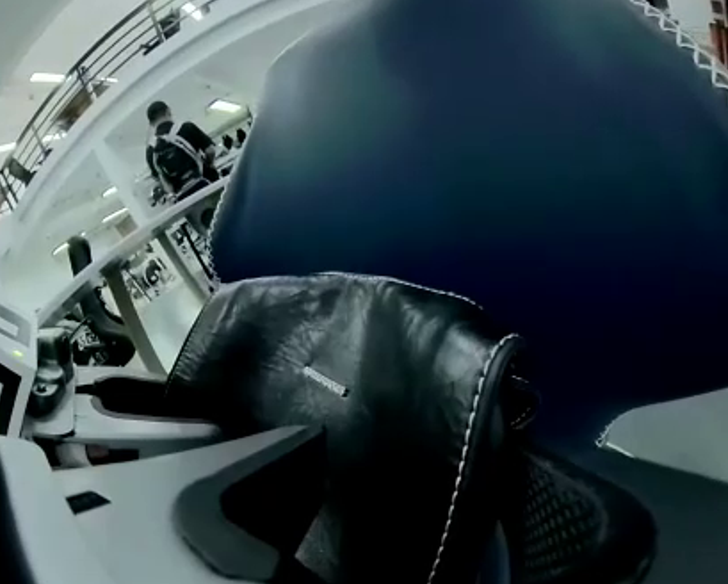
In three-dimensional space, how far apart are the surface at (333, 59) and the surface at (440, 132)? I need it in inches. Leave out the unit.
4.2
Does the gap between the lens and the surface at (620, 424) exceed 10 inches?
Yep
Check: the surface at (333, 59) nearer than 20 inches to camera?
Yep
ok so the surface at (221, 143) and the surface at (524, 280), which one is further away from the camera in this shot
surface at (221, 143)
